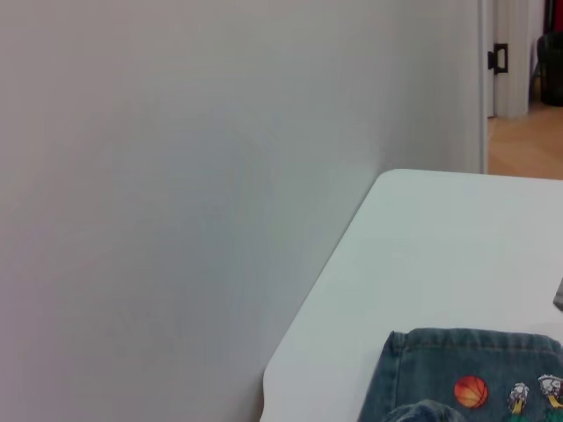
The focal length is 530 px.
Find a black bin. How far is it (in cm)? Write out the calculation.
Pixel: (550, 44)
Edge pixels: (549, 33), (549, 104)
Apparent span = 104 − 33 = 71 px
Real span ≈ 33.0 cm
Depth = focal length × real span ÷ apparent span = 530 × 33.0 ÷ 71 = 246.3 cm
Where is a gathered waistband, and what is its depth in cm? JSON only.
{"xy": [419, 338], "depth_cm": 55.4}
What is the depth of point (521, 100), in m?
2.554
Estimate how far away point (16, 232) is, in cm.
31.1
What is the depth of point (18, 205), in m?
0.310
